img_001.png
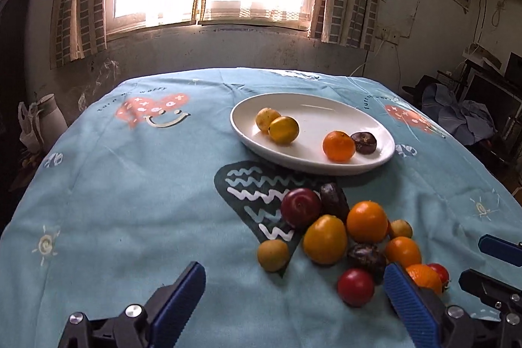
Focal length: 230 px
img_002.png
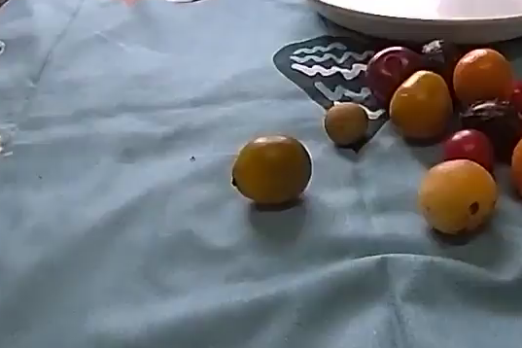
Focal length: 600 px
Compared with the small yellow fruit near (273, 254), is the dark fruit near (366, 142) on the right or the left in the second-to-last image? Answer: right
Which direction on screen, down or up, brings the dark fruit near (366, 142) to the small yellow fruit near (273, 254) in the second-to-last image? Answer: down
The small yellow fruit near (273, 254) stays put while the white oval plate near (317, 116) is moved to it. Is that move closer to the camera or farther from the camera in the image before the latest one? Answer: closer
